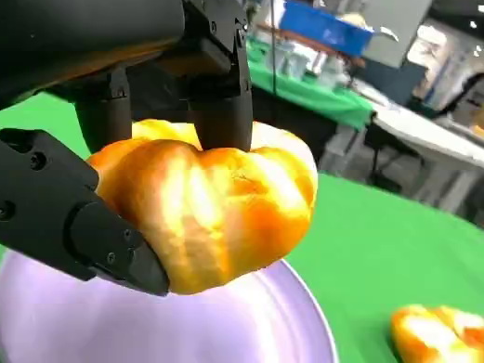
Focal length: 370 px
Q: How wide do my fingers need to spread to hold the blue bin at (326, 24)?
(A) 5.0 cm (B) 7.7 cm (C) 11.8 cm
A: (B) 7.7 cm
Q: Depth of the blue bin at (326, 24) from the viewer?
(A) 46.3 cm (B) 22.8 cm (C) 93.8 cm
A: (C) 93.8 cm
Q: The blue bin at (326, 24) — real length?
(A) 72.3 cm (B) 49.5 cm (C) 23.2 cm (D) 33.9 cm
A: (C) 23.2 cm
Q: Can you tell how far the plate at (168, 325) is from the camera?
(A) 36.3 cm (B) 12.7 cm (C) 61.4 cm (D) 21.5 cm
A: (D) 21.5 cm
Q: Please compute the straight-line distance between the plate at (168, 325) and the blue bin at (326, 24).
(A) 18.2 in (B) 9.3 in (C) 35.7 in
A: (C) 35.7 in
